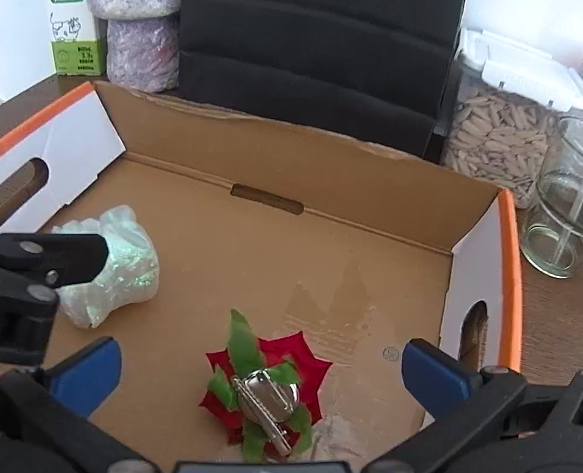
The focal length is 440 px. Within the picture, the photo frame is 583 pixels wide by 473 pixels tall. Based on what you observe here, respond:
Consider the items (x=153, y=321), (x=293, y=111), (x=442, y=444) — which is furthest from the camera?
(x=293, y=111)

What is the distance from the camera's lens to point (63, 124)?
0.986 feet

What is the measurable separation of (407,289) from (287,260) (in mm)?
83

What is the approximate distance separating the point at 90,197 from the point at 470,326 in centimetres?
28.8

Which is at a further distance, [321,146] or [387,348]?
[321,146]

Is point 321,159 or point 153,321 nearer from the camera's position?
point 153,321

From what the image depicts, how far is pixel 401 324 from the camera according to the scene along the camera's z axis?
26.8 centimetres

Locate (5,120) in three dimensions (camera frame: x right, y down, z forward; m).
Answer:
(-0.324, -0.134, 0.416)

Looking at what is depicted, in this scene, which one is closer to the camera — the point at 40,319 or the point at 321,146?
the point at 40,319

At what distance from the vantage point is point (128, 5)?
1.238 ft

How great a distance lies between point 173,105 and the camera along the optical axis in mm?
315

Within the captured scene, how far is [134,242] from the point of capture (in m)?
0.227

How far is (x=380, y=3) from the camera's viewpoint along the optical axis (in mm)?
307

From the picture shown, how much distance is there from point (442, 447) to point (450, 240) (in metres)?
0.262

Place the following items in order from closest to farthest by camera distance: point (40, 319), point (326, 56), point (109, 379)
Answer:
1. point (40, 319)
2. point (109, 379)
3. point (326, 56)

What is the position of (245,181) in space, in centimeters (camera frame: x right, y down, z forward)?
(-3.5, -4.3, 34.1)

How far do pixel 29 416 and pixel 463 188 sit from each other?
27.3 cm

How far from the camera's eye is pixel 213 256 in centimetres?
29.7

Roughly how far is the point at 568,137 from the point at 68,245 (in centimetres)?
34.7

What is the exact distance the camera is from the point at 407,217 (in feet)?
1.012

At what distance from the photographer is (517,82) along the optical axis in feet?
0.966

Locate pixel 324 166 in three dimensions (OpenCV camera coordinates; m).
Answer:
(0.023, -0.048, 0.306)

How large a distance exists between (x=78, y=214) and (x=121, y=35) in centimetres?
23.2
